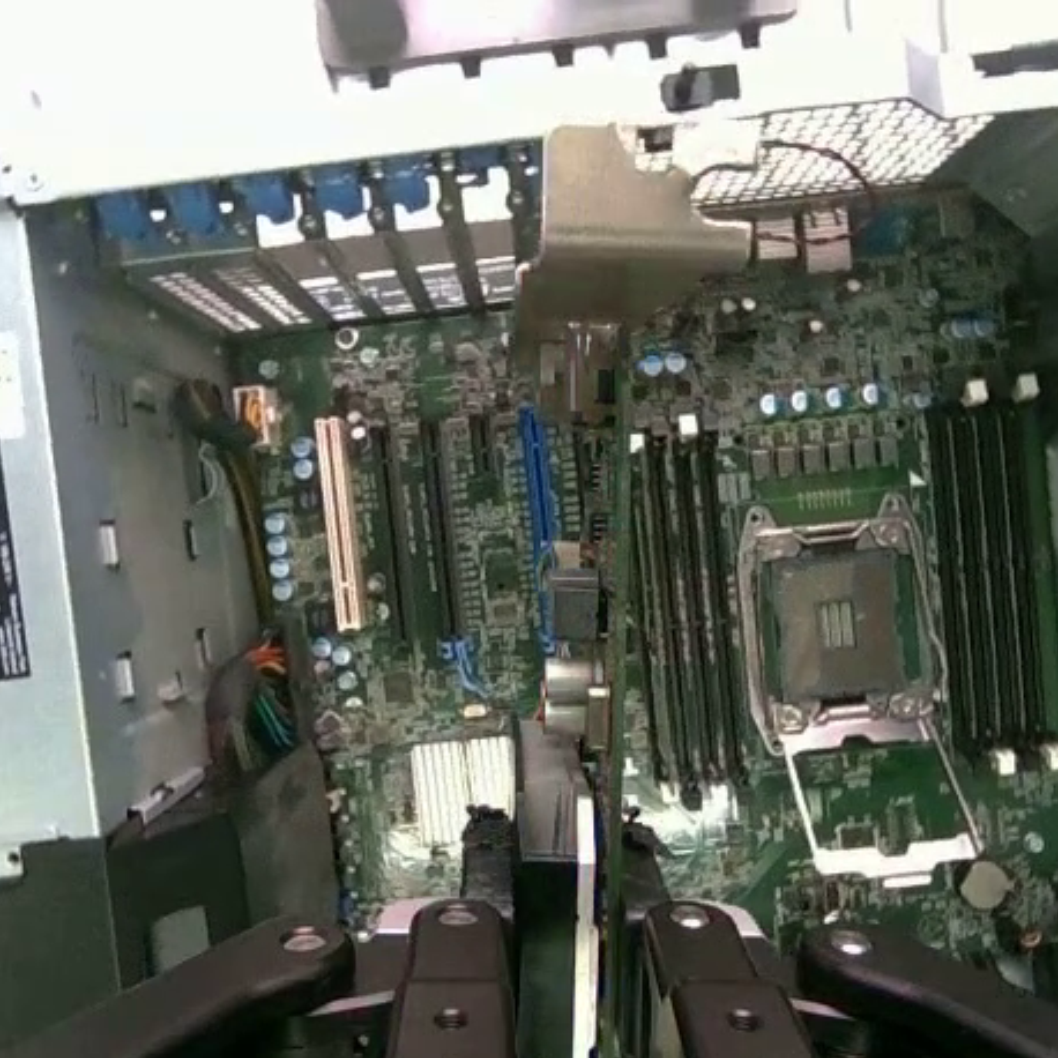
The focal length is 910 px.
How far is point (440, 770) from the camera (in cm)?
37.5
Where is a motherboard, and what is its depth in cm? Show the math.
Pixel: (835, 537)
Endpoints: (298, 676), (1047, 563)
Apparent size = √((1047 − 298)² + (676 − 563)²) = 757 px
Real size ≈ 31.0 cm
Distance = focal length × real size / apparent size = 910 × 31.0 / 757 = 37.3 cm
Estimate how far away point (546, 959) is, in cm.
12.5
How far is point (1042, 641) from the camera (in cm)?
37.0
